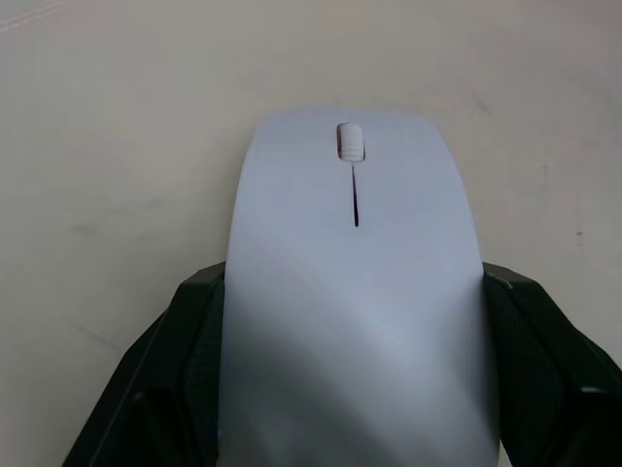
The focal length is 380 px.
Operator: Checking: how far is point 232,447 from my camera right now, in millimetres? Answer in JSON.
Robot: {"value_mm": 71}
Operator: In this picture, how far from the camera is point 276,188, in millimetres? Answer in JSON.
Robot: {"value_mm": 91}
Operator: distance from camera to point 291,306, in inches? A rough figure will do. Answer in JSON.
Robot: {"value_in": 3}
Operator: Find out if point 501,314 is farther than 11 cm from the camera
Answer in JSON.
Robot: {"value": false}
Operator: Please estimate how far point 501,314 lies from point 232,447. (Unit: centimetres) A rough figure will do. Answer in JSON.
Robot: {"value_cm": 6}
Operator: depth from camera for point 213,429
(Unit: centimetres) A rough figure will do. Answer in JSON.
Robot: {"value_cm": 7}
